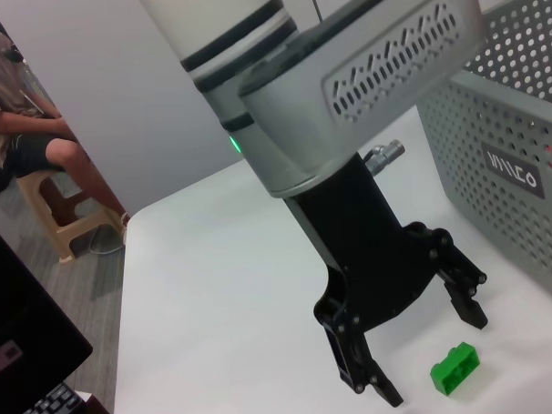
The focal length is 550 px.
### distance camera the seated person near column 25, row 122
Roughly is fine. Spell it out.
two hundred fifteen centimetres

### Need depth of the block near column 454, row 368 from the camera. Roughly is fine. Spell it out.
thirty-four centimetres

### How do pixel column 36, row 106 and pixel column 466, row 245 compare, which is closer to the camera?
pixel column 466, row 245

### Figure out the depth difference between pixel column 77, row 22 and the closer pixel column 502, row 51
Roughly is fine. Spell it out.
twenty-four centimetres

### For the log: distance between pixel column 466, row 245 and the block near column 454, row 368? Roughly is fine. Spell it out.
thirteen centimetres

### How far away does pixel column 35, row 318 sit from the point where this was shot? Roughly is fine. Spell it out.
sixty-five centimetres

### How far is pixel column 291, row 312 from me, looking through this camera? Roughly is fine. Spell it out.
forty-six centimetres

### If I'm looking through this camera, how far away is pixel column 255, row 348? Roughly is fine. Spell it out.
forty-four centimetres

